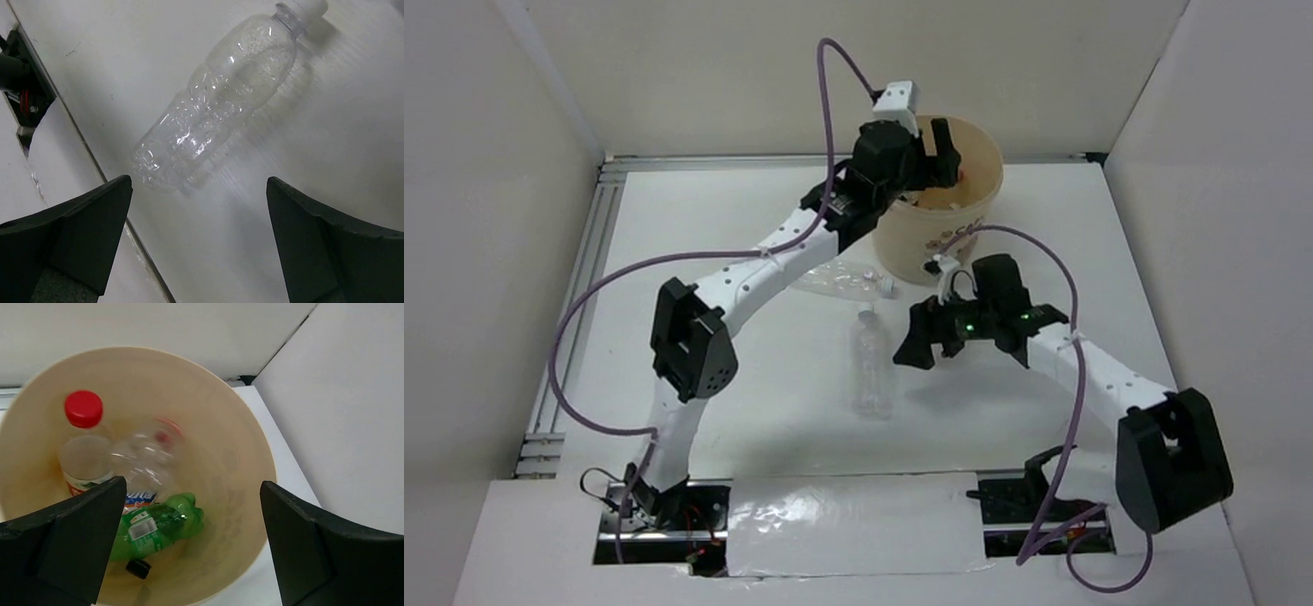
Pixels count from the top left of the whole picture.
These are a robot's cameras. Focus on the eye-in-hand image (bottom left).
Which one's further back, the red-capped bottle at pixel [83, 450] or the green bottle at pixel [157, 523]?
The green bottle.
Length of the small black cap at pixel [137, 569] (longest side)?
About 2.7 cm.
